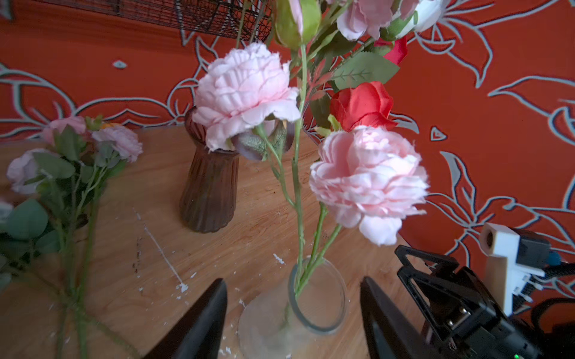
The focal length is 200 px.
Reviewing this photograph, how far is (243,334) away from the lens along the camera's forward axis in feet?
1.026

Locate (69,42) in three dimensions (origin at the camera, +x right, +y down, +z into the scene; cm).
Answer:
(-37.7, -20.5, 33.9)

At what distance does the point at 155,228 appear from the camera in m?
0.364

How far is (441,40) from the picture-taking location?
0.501m

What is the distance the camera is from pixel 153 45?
41.2 centimetres

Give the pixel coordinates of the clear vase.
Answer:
(320, 325)

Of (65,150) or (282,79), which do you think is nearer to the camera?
(282,79)

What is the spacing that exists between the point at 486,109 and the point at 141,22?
758 millimetres

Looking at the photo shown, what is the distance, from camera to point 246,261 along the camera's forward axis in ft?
1.283

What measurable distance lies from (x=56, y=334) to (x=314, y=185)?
0.369 meters

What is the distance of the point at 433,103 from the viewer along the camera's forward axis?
1.781 feet

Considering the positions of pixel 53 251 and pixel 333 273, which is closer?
pixel 333 273

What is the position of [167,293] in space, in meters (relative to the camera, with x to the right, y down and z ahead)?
(-0.195, 0.175, 0.312)

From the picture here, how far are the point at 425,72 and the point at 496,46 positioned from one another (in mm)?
135

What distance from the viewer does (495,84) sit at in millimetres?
454

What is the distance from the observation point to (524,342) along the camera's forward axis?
0.715 ft

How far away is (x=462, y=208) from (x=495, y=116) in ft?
0.757

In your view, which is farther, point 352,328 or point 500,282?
point 352,328
